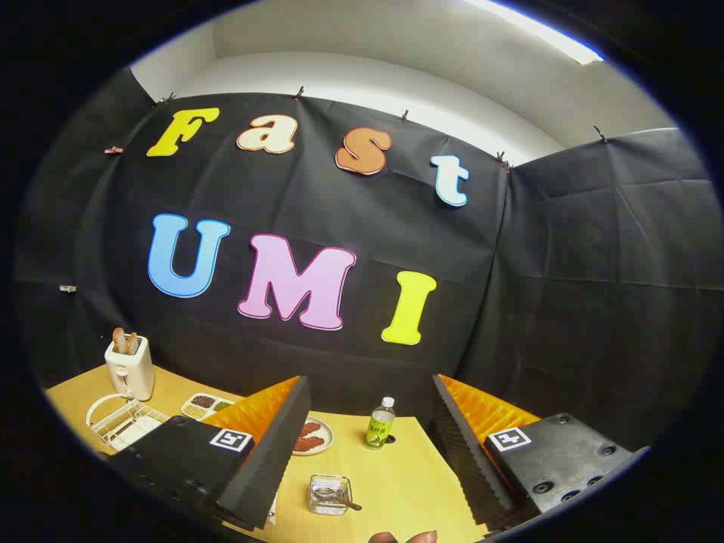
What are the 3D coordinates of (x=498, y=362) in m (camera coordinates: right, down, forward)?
(0.508, 0.385, 0.761)

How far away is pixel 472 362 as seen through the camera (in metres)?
0.846

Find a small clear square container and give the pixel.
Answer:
(327,494)

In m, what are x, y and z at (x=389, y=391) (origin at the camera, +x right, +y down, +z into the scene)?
(0.098, 0.509, 0.817)

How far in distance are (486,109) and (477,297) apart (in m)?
1.276

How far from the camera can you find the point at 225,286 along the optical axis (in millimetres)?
716

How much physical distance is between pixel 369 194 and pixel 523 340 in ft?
2.651

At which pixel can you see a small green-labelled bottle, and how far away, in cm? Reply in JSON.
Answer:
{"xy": [381, 424], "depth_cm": 48.2}

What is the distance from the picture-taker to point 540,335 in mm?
652

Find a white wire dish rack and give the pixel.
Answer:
(126, 424)

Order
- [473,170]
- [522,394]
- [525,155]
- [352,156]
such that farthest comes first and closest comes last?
[525,155]
[473,170]
[352,156]
[522,394]

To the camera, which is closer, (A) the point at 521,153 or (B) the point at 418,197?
(B) the point at 418,197

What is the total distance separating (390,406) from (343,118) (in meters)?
1.121

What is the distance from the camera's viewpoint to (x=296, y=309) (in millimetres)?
765

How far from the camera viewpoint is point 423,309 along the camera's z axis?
85.0cm

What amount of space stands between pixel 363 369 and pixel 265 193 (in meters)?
0.767

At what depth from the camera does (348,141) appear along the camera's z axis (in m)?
0.821

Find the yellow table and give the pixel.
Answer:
(406, 476)

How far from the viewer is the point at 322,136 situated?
79.7 cm

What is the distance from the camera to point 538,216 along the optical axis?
0.780 meters

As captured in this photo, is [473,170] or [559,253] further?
[473,170]
